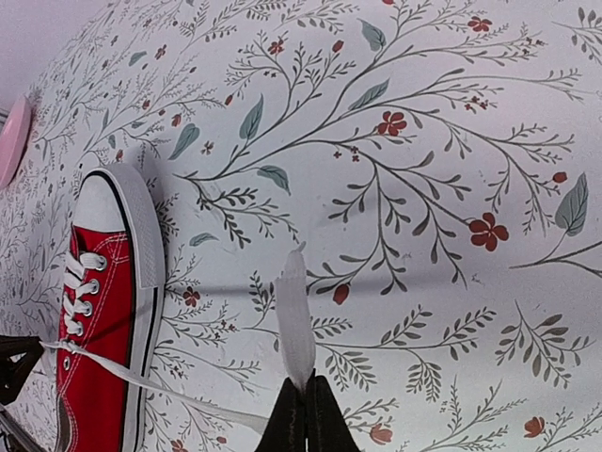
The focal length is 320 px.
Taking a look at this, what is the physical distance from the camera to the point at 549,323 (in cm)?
11.5

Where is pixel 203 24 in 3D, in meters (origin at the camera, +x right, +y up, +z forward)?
(-0.090, 0.183, 0.245)

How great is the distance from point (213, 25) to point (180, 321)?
0.24 meters

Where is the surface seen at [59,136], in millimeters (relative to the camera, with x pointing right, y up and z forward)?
(-332, 121, 342)

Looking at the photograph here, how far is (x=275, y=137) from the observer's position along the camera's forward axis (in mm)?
191

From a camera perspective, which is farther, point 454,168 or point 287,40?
point 287,40

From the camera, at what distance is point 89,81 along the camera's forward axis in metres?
0.33

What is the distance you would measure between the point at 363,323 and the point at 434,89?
130 mm

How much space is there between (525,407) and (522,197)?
0.10 metres

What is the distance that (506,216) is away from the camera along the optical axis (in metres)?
0.13

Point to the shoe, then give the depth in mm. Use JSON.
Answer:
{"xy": [99, 312], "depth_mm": 176}

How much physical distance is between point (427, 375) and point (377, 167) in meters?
0.11

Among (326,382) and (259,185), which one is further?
(259,185)

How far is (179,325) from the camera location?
0.660 ft

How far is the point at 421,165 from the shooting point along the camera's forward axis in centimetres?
15.3

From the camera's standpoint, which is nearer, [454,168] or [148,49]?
[454,168]

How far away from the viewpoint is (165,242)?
0.710ft

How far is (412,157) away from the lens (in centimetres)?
15.6
